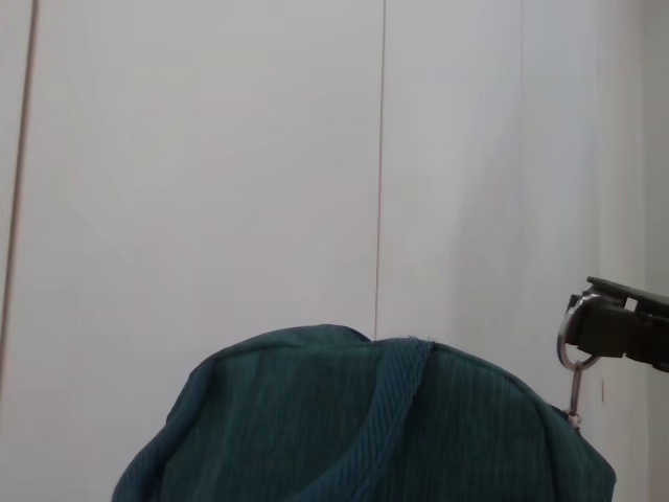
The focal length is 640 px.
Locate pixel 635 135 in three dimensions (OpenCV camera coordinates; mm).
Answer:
(634, -245, 1327)

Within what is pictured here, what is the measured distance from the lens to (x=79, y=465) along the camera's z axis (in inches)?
15.50

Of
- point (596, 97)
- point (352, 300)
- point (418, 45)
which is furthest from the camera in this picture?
point (596, 97)

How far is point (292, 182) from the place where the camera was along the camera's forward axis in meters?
0.547

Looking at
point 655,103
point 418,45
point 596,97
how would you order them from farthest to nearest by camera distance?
1. point 655,103
2. point 596,97
3. point 418,45

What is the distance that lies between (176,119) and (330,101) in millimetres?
178

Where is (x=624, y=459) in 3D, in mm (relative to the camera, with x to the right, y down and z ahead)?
(543, 377, 1177)

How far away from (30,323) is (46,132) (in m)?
0.115

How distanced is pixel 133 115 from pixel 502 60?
0.590 metres

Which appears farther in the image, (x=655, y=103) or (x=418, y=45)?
(x=655, y=103)

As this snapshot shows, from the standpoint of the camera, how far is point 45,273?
0.382 metres

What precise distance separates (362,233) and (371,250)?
0.021 m

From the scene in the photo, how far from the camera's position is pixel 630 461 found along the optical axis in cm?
121.0

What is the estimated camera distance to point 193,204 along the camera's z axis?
18.41 inches

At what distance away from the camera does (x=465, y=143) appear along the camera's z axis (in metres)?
0.779

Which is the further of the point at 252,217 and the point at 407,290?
the point at 407,290

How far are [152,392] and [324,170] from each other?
0.827ft

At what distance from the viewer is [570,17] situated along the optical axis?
1.068m

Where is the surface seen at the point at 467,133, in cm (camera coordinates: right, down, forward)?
(17.2, -14.8, 78.2)

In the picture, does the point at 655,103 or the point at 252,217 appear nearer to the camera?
the point at 252,217

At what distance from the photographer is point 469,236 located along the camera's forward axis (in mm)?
774

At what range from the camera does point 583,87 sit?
1.102 meters

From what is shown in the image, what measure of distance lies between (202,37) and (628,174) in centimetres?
105.9
